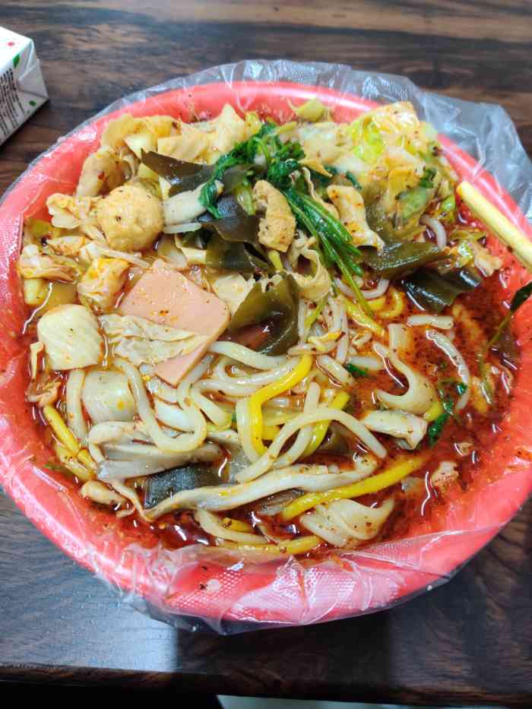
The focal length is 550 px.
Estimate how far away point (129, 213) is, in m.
0.23
